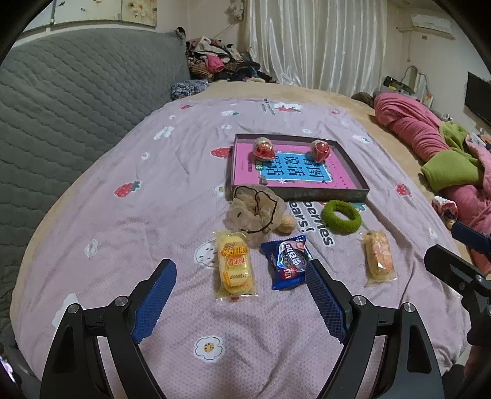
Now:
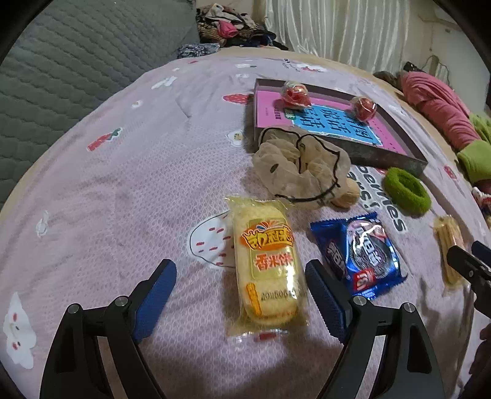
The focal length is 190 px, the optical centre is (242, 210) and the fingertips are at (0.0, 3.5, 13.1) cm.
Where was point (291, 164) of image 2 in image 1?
[249, 211]
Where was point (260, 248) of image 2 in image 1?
[230, 256]
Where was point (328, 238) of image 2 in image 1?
[270, 251]
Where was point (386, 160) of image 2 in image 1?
[330, 194]
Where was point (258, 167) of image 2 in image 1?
[231, 213]
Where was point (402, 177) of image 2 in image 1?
[339, 206]
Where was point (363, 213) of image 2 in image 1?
[296, 236]
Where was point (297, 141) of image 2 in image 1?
[255, 194]
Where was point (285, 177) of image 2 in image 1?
[245, 219]
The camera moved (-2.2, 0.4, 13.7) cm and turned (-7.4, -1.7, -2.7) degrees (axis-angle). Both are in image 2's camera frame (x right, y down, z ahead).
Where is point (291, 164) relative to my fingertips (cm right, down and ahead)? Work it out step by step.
In image 1: (249, 211)
Lens distortion: small
Corrected for the turn = (249, 211) rotated by (7.4, 1.7, 2.7) degrees = (255, 187)
Parallax in x = 255 - 291 = -36 px
Pixels from centre = 255 - 242 = 13 px
Depth = (focal length * move right - pixels from centre * move ahead) / parallax = (190 * (-2.2) - 13 * 13.7) / (-36) = (-418 - 178.1) / (-36) = -596.1 / (-36) = 16.6 cm
Right of the camera: about 4.4 cm
Down from the camera: about -4.2 cm
From the fingertips = (right, down, depth) - fingertips = (4.4, -4.2, 16.6) - (0.0, 3.5, 13.1) = (4.4, -7.7, 3.5) cm
Between the fingers? no
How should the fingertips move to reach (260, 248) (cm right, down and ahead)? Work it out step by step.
In image 1: (230, 256)
Lens distortion: small
Corrected for the turn = (230, 256) rotated by (7.4, 1.7, 2.7) degrees = (234, 230)
Parallax in x = 234 - 260 = -26 px
Pixels from centre = 234 - 242 = -8 px
Depth = (focal length * move right - pixels from centre * move ahead) / parallax = (190 * (-2.2) - (-8) * 13.7) / (-26) = (-418 - (-109.6)) / (-26) = -308.4 / (-26) = 11.9 cm
Right of the camera = (x - centre x) * depth / focal length = (260 - 242) * 11.9 / 190 = 1.1 cm
Down from the camera = (y - centre y) * depth / focal length = (248 - 210) * 11.9 / 190 = 2.4 cm
From the fingertips = (right, down, depth) - fingertips = (1.1, 2.4, 11.9) - (0.0, 3.5, 13.1) = (1.1, -1.1, -1.2) cm
Between the fingers? maybe
